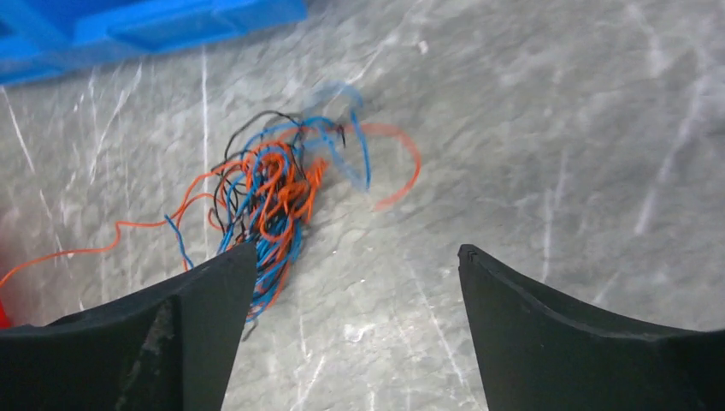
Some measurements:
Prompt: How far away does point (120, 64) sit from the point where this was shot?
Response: The camera sees point (120, 64) at a depth of 0.281m.

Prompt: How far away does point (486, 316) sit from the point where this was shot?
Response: The camera sees point (486, 316) at a depth of 0.112m.

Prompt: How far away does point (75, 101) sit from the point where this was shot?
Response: The camera sees point (75, 101) at a depth of 0.297m.

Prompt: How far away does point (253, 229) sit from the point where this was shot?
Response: The camera sees point (253, 229) at a depth of 0.242m.

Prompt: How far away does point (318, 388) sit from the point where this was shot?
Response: The camera sees point (318, 388) at a depth of 0.258m.

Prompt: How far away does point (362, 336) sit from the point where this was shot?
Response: The camera sees point (362, 336) at a depth of 0.245m.

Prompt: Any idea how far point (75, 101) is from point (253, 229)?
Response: The vector from point (75, 101) to point (253, 229) has a length of 0.198m.

